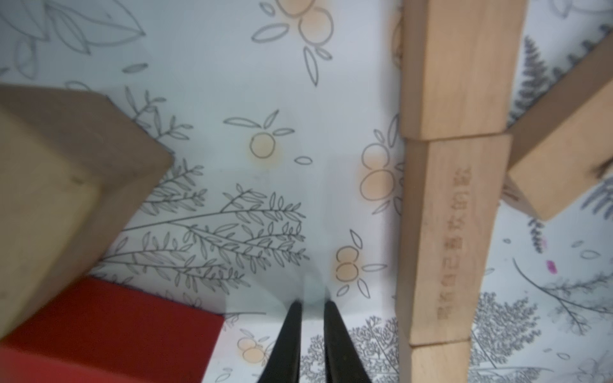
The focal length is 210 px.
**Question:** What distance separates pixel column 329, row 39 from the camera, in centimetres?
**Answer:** The depth is 6.4 centimetres.

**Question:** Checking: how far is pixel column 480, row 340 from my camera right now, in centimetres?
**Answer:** Approximately 10.5 centimetres.

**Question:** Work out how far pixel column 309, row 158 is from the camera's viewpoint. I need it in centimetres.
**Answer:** Around 7.5 centimetres.

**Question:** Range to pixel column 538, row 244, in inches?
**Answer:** Approximately 3.5 inches.

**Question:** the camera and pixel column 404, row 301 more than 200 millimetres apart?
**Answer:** No.

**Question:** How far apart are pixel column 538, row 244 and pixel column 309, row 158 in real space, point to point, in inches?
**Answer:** Looks like 4.0 inches.

